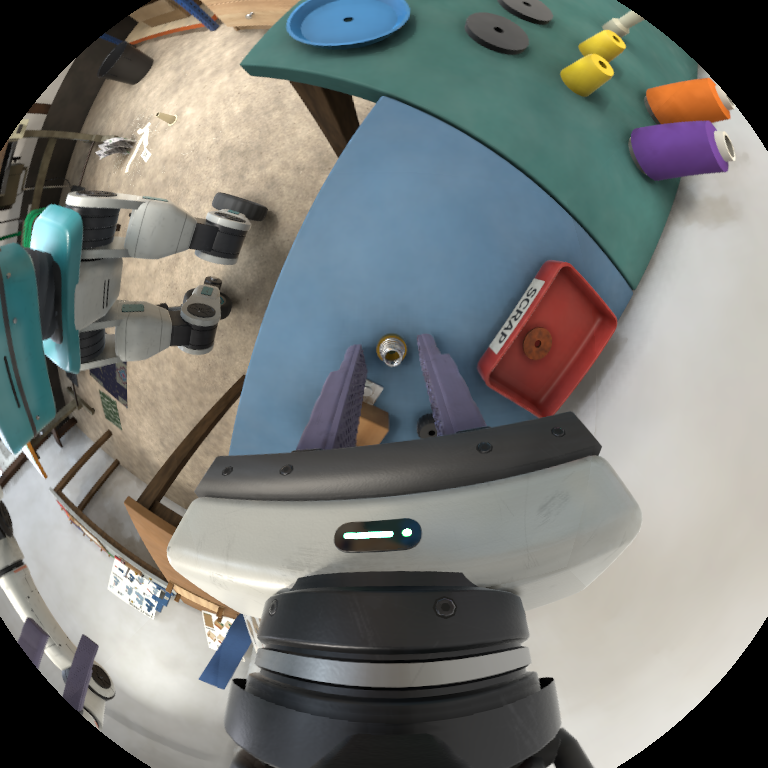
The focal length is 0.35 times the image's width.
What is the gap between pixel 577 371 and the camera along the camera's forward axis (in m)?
0.206

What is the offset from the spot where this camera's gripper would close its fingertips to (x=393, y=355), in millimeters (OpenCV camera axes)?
(2, 0, 9)

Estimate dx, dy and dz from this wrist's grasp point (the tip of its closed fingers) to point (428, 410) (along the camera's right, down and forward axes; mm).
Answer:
(36, 48, 43)

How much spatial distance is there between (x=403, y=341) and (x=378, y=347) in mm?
20

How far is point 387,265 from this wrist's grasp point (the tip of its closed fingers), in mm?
68

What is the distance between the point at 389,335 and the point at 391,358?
1.9 centimetres

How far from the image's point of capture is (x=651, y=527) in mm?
102

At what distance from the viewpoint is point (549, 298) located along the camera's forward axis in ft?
0.629

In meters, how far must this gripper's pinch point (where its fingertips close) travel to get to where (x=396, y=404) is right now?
0.059

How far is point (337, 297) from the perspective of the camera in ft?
0.665

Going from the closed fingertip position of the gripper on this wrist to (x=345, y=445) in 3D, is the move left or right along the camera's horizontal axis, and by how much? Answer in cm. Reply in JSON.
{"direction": "left", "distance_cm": 2.3}

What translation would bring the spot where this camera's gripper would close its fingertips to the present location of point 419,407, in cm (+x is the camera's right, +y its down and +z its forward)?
(2.7, 4.5, 4.2)

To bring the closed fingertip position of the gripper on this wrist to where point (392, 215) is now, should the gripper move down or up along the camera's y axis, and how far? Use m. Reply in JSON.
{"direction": "up", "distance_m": 0.100}

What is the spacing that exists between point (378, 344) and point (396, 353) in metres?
0.016

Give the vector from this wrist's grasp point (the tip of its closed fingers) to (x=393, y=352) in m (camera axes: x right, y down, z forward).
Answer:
(0.002, -0.002, 0.011)

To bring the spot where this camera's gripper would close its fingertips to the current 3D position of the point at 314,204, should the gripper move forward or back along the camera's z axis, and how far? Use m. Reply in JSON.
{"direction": "back", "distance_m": 0.039}

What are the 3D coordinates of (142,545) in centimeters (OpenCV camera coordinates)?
(-193.1, 129.2, 125.9)

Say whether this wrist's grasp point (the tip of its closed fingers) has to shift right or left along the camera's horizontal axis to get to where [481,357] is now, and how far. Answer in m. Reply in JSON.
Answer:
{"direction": "right", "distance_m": 0.077}

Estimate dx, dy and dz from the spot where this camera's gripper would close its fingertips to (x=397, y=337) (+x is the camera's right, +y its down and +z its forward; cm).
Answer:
(0.5, -1.3, 0.2)

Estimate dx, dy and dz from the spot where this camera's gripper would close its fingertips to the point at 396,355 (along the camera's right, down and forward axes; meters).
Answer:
(0.004, 0.000, 0.009)
